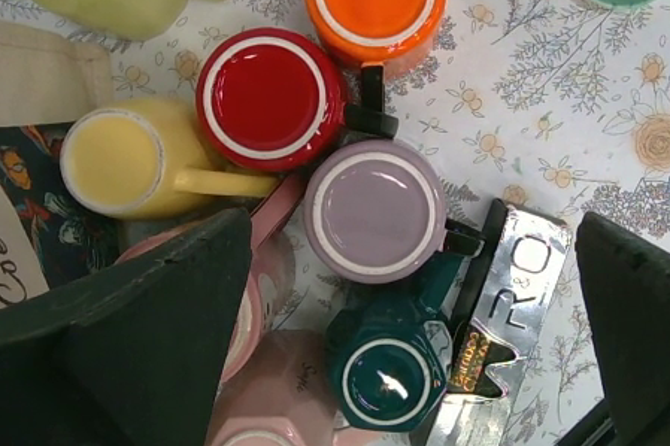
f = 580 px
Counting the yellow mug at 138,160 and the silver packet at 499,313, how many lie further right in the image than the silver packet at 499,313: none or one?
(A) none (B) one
A

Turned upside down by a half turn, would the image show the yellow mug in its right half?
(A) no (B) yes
B

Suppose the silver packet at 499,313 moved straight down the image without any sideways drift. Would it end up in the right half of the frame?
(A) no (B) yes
B

